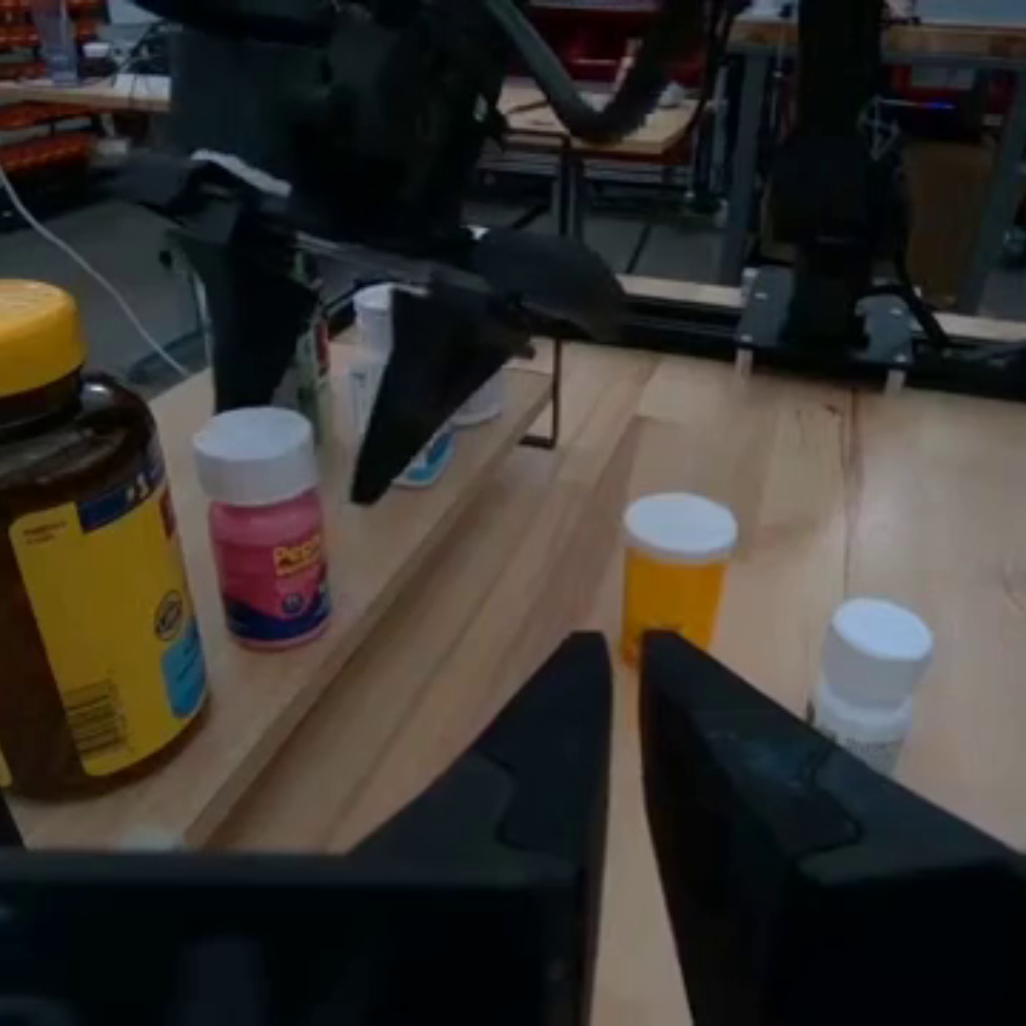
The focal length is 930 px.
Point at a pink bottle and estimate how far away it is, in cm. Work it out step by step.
Pixel: (266, 528)
Endpoints: (250, 410), (278, 647)
Size in pixels = sqrt((278 - 250)^2 + (647 - 410)^2) = 239 px
True size: about 8.3 cm
Distance = focal length * true size / size in pixels = 930 * 8.3 / 239 = 32.3 cm
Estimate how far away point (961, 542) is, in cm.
49.0
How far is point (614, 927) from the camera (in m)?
0.29
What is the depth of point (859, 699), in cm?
30.8
